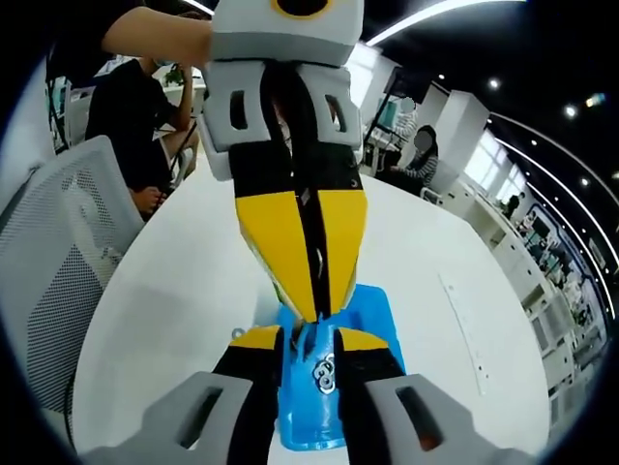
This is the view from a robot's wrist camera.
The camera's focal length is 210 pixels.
How much distance separates the camera from the spot at pixel 316,353? I'd estimate 7.8 in.
how far apart the spot at pixel 316,353 and the spot at pixel 298,373 About 1.3 in, straight-line.
Need to know if the spot at pixel 477,323 is further from the camera than the spot at pixel 342,108. yes
What is the distance between the camera and the spot at pixel 374,157? Looks like 83.3 in.
